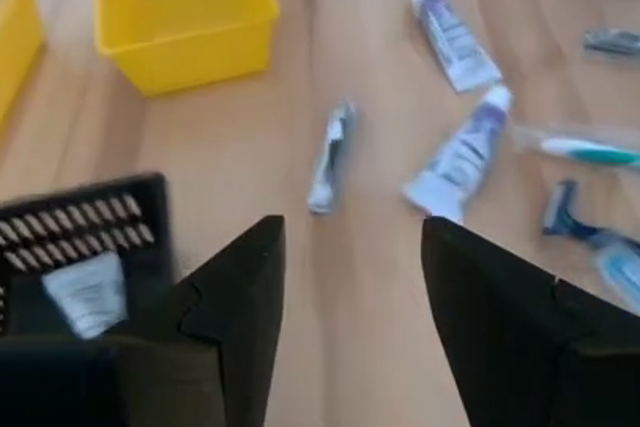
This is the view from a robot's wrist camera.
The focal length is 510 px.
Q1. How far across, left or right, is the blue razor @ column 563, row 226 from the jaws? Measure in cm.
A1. right by 12.8 cm

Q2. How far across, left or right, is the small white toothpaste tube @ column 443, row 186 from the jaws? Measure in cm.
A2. right by 6.6 cm

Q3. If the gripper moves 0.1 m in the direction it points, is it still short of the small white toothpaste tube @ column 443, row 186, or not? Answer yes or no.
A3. yes

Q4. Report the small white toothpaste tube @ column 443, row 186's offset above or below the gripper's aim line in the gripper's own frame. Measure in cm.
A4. down by 6.2 cm

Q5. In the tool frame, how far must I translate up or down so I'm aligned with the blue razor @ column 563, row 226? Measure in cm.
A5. down by 7.6 cm

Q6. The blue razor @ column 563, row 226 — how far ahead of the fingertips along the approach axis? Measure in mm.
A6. 151 mm

